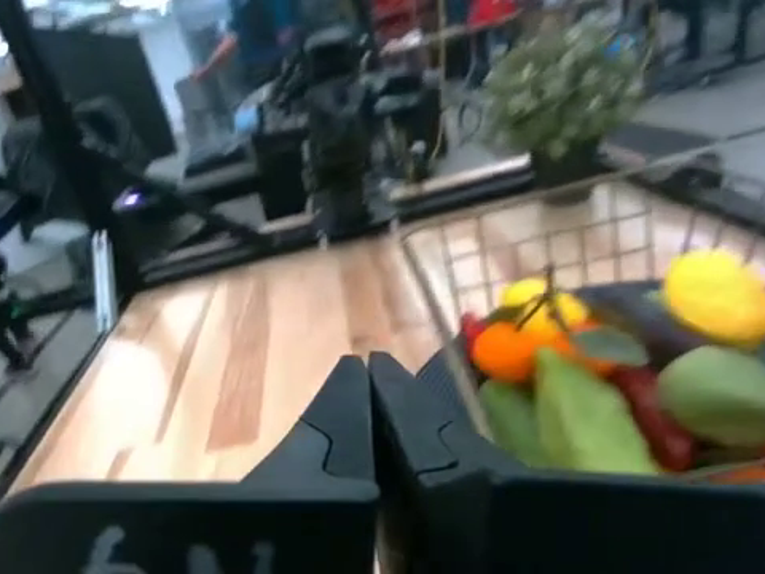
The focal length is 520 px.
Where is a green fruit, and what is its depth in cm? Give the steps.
Location: (724, 396)
Edges: (695, 434), (764, 365)
Size in pixels = √((764 − 695)² + (434 − 365)²) = 98 px
True size ≈ 4.8 cm
Distance = focal length × true size ÷ size in pixels = 520 × 4.8 ÷ 98 = 25.5 cm
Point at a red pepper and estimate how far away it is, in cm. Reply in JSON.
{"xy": [671, 440], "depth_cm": 24.7}
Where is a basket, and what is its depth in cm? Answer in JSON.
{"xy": [671, 206], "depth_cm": 60.0}
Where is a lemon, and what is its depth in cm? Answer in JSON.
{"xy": [717, 295], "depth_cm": 30.6}
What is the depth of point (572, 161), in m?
0.64
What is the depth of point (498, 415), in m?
0.30
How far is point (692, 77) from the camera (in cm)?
416.6
